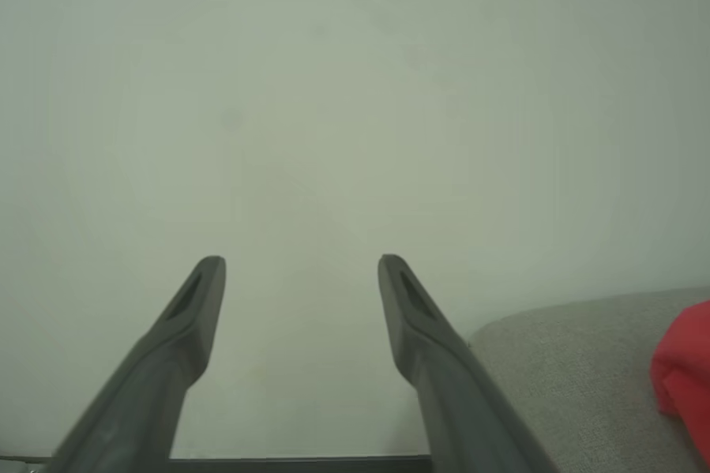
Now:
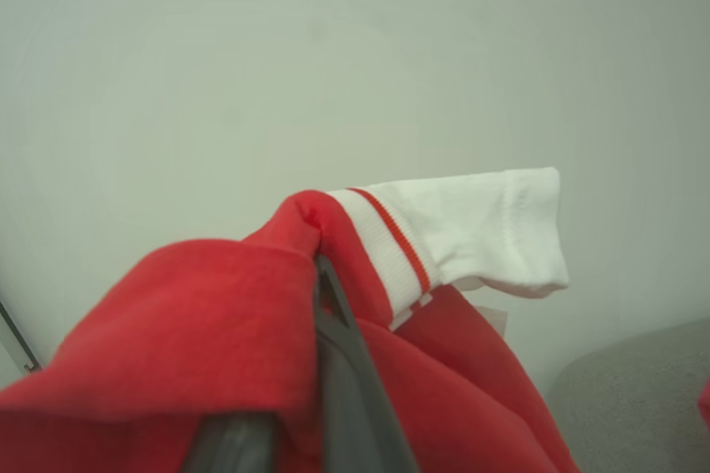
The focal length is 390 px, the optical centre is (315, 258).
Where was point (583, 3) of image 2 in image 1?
out of view
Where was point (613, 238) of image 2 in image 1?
[557, 197]
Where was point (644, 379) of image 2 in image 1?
[572, 341]
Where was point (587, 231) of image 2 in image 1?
[534, 185]
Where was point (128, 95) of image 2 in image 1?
out of view
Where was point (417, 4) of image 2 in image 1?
out of view
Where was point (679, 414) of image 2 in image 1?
[613, 377]
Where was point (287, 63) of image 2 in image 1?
out of view
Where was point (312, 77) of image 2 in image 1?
out of view
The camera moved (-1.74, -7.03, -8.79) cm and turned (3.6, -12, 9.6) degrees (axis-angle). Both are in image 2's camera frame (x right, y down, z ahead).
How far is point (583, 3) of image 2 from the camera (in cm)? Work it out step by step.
Match in image 1: out of view, so can't triangulate
Depth ≈ 37.6 cm
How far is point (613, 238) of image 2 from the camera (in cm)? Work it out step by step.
Match in image 1: (557, 197)
Lens distortion: small
Corrected for the turn = (557, 197) rotated by (-3.6, 12, -9.6) degrees = (670, 160)
Shift in y = 160 - 238 = -78 px
Pixels from centre = 160 - 258 = -98 px
Depth = (focal length * move down - pixels from centre * move ahead) / shift = (390 * (-7.03) - (-98) * (-8.79)) / (-78) = (-2741.7 - 861.42) / (-78) = -3603.12 / (-78) = 46.2 cm
